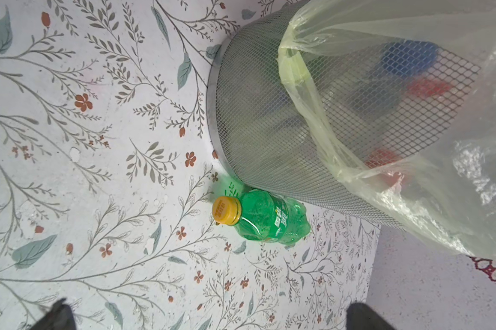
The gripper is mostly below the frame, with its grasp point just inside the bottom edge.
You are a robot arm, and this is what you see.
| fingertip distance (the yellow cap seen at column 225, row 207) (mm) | 223 |
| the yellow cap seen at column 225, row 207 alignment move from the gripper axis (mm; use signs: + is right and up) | [8, -103] |
